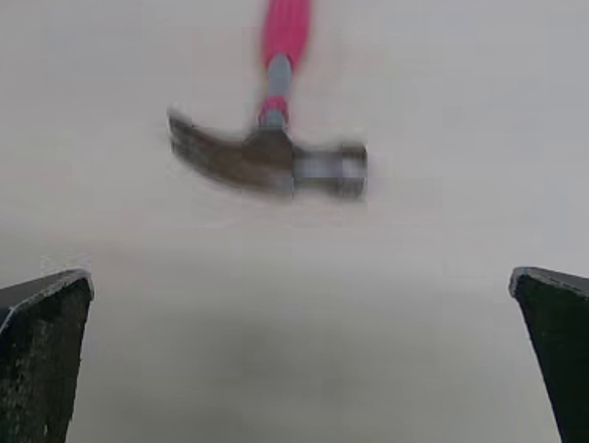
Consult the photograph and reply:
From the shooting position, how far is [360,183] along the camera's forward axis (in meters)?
0.230

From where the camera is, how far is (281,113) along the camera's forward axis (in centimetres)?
24.9

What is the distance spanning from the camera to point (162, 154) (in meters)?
0.238

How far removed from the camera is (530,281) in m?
0.100

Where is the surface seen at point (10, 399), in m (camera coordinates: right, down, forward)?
(-0.032, 0.020, 0.066)

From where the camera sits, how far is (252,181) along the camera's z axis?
9.00 inches

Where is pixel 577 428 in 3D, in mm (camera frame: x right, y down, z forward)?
(38, 28, 85)

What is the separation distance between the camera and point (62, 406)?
0.270 ft

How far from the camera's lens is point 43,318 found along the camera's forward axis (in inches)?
3.02

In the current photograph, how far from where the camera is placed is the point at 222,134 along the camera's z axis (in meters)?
0.252

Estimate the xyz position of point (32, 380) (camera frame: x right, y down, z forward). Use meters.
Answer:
(-0.032, 0.019, 0.072)

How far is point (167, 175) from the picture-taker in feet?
0.753
